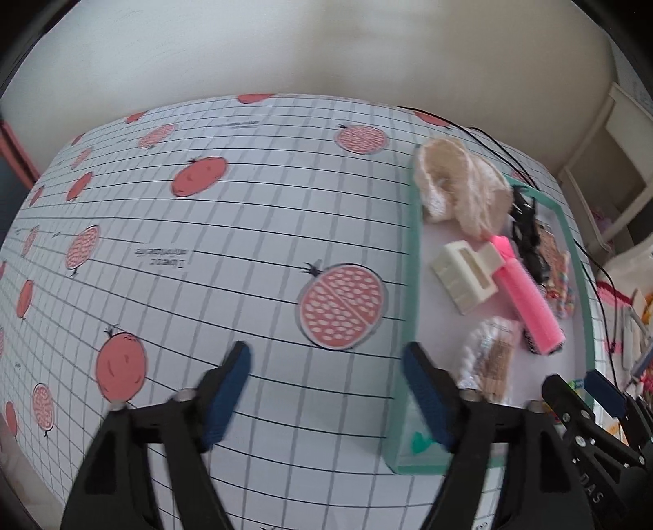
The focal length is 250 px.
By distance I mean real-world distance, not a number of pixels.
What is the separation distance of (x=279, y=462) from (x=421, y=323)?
0.475ft

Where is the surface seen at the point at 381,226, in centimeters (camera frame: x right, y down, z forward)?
(5.0, -4.9, 21.7)

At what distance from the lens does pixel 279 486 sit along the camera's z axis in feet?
0.420

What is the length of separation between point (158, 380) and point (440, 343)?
0.725ft

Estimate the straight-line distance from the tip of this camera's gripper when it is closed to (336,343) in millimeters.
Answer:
45

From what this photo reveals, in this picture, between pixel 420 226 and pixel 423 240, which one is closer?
pixel 420 226

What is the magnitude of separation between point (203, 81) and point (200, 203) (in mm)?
383

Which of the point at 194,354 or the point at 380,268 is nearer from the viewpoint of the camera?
the point at 194,354

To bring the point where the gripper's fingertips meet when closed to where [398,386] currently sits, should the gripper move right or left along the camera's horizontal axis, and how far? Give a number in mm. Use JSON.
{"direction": "right", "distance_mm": 50}

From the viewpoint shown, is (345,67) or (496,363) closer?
(496,363)

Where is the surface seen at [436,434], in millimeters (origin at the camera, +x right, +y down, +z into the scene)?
(38, 52, 67)

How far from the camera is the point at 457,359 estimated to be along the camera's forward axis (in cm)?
14.1

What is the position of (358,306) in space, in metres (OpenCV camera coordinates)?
(0.024, 0.019, 0.186)

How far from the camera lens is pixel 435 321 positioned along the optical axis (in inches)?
7.07

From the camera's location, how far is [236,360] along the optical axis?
0.086 metres

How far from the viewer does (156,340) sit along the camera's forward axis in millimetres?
167

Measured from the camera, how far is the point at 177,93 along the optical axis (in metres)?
0.370

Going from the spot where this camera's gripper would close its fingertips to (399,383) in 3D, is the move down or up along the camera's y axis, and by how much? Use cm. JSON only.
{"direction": "down", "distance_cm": 3.5}

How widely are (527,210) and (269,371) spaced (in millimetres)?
268

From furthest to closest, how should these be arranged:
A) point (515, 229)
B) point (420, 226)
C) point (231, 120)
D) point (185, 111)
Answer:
1. point (185, 111)
2. point (231, 120)
3. point (515, 229)
4. point (420, 226)

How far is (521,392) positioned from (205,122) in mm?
511

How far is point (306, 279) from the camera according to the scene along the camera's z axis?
19.4 centimetres

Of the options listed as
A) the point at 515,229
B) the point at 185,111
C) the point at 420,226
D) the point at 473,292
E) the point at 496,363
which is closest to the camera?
the point at 496,363

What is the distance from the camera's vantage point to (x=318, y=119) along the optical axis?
29.2 centimetres

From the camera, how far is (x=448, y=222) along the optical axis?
21.7cm

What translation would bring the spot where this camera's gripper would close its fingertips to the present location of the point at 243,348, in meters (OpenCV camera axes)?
(-0.032, -0.007, -0.037)

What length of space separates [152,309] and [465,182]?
28.3 centimetres
